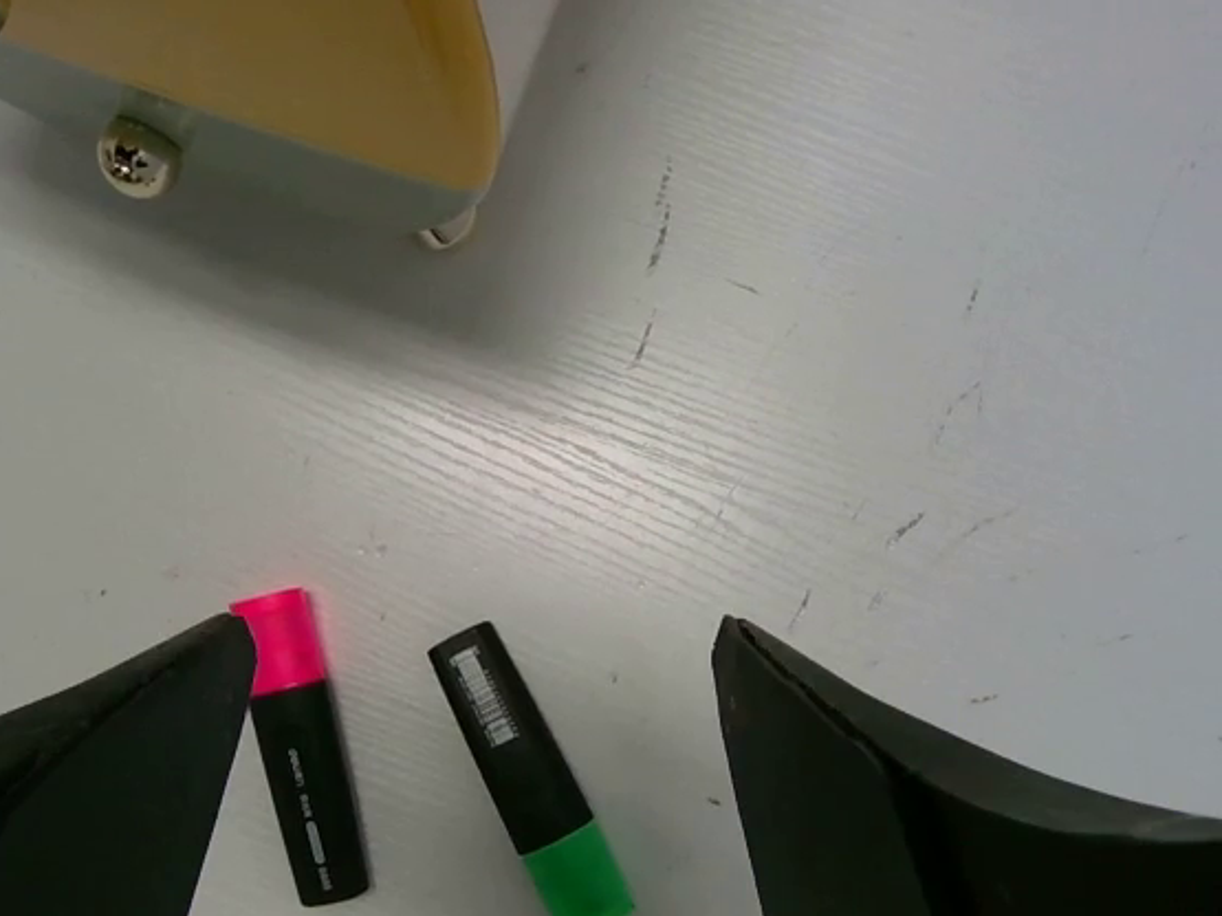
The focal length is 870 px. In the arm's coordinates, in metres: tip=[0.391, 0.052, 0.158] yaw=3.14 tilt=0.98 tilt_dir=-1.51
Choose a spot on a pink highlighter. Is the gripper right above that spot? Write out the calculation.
Pink highlighter: pixel (298, 749)
Going straight down, the gripper lands at: (539, 629)
Error right in the image ≈ -0.078 m
Error up in the image ≈ -0.040 m
Image right, in the arm's axes = (cos(yaw), sin(yaw)) = (cos(3.14), sin(3.14)) = (-1.000, 0.002)
Image up, in the arm's axes = (-sin(yaw), cos(yaw)) = (-0.002, -1.000)
Move = error right × image right + error up × image up = -0.078 × (-1.000, 0.002) + (-0.040) × (-0.002, -1.000) = (0.078, 0.040) m
Goal = tip + move = (0.391, 0.052) + (0.078, 0.040) = (0.469, 0.092) m
Length of the move = √(0.078² + 0.040²) = 0.088 m
Lined up (within 0.02 m)? 0.088 ≥ 0.02, so no
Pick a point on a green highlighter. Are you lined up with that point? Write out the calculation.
Green highlighter: pixel (529, 778)
Going straight down, the gripper lands at: (539, 629)
Error right in the image ≈ -0.002 m
Error up in the image ≈ -0.047 m
Image right, in the arm's axes = (cos(yaw), sin(yaw)) = (cos(3.14), sin(3.14)) = (-1.000, 0.002)
Image up, in the arm's axes = (-sin(yaw), cos(yaw)) = (-0.002, -1.000)
Move = error right × image right + error up × image up = -0.002 × (-1.000, 0.002) + (-0.047) × (-0.002, -1.000) = (0.002, 0.047) m
Goal = tip + move = (0.391, 0.052) + (0.002, 0.047) = (0.393, 0.099) m
Length of the move = √(0.002² + 0.047²) = 0.047 m
Lined up (within 0.02 m)? 0.047 ≥ 0.02, so no
